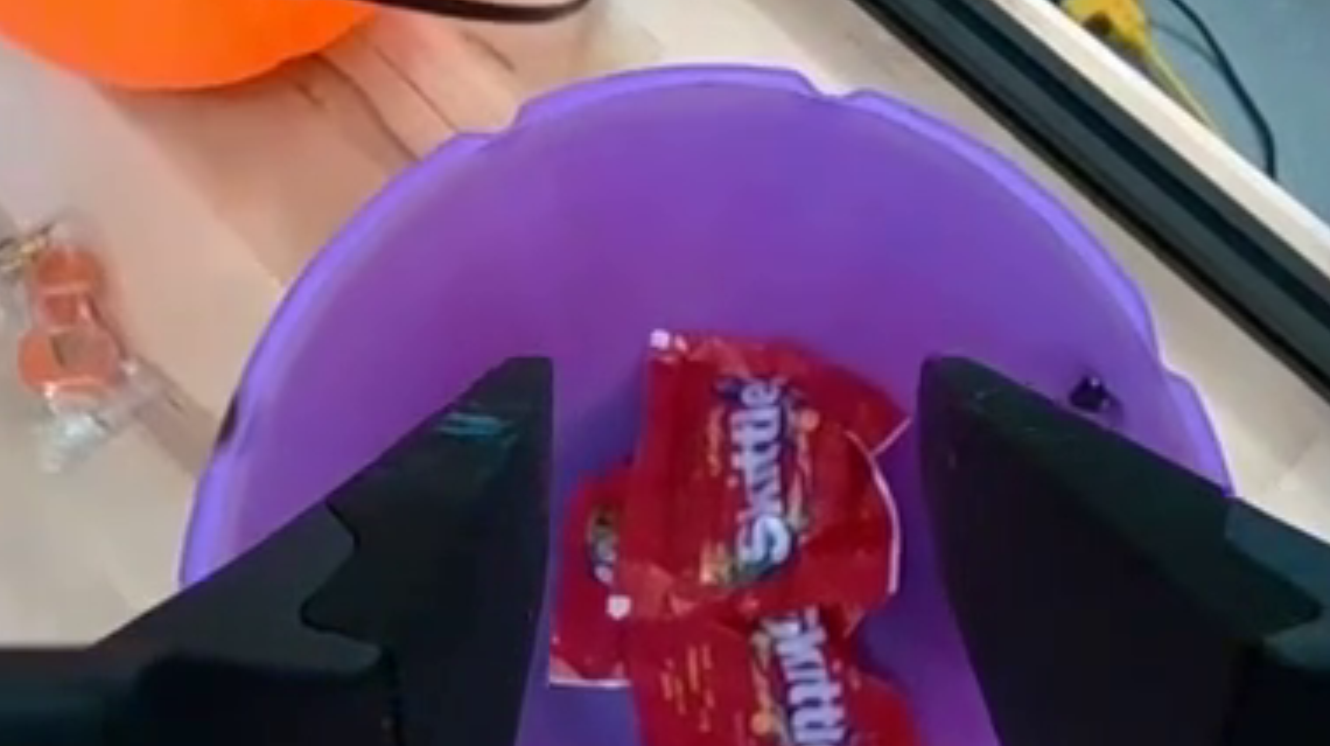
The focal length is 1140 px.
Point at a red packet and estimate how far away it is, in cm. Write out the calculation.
Position in the image: (775, 726)
Edges: (640, 738), (899, 692)
Size in the image = sqrt((899 - 640)**2 + (738 - 692)**2) = 263 px
Physical size ~ 6.5 cm
Depth = focal length * physical size / size in the image = 1140 * 6.5 / 263 = 28.2 cm
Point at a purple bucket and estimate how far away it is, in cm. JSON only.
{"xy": [687, 197], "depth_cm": 24.2}
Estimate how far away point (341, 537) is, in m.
0.07
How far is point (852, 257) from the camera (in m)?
0.24
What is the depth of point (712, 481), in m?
0.28
